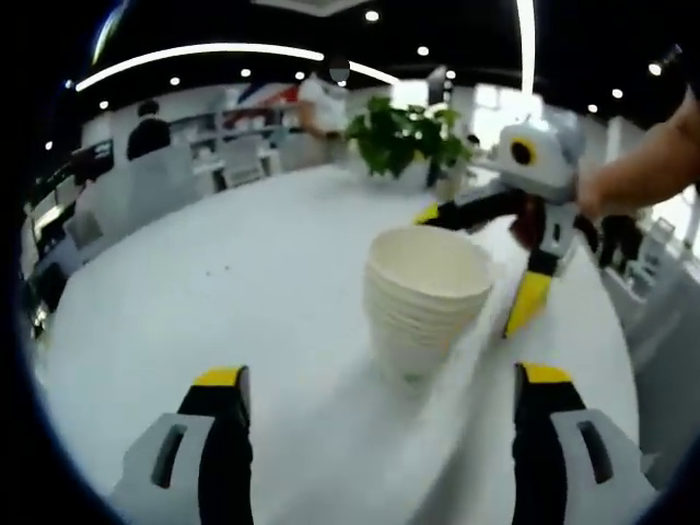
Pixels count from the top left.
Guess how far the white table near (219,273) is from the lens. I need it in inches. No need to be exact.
12
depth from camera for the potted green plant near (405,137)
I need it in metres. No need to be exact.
0.54
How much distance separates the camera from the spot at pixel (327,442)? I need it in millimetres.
130
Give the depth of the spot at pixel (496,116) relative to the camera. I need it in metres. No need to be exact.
3.79
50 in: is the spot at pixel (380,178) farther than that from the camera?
nope
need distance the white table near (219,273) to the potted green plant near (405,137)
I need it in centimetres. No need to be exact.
53
